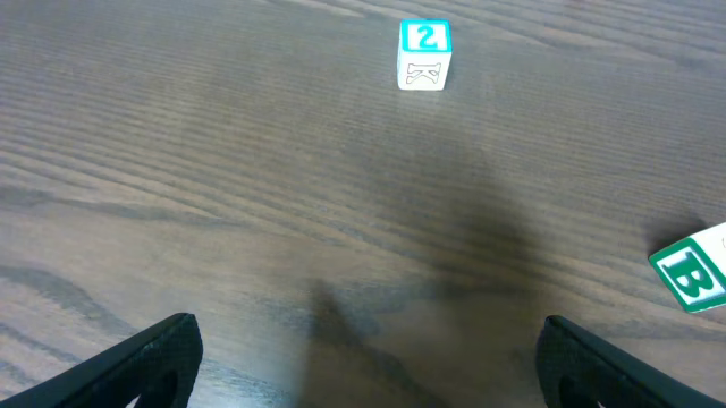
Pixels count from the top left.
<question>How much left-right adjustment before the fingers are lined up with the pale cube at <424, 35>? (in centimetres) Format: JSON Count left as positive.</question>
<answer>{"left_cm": -3.5}</answer>
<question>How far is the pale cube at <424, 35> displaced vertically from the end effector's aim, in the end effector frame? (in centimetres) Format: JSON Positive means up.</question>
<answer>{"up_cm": 6.6}</answer>
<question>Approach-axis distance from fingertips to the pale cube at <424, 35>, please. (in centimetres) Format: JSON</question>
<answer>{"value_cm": 16.9}</answer>
